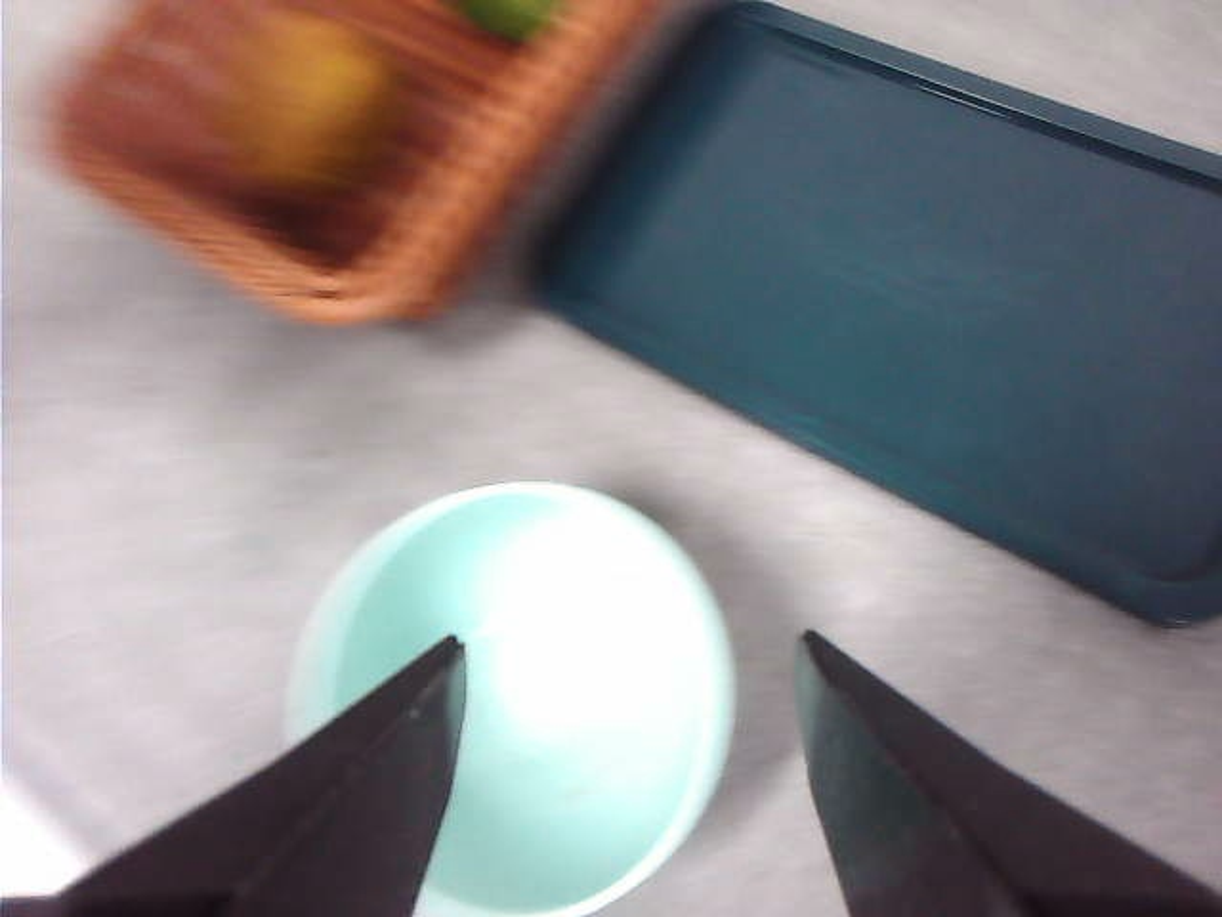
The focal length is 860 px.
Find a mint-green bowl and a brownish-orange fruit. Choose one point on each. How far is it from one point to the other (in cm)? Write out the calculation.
Mint-green bowl: at (512, 698), depth ≈ 29.0 cm
Brownish-orange fruit: at (308, 98), depth ≈ 32.3 cm
Difference across the image ≈ 23.0 cm
Depth difference = 32.3 - 29.0 = 3.3 cm
Total distance = √(difference across the image² + depth difference²) = √(23.0² + 3.3²) = 23.2 cm
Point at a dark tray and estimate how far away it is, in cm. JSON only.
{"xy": [917, 287], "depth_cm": 30.9}
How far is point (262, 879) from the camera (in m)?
0.069
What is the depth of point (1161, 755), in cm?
24.9
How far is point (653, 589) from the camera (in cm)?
29.3
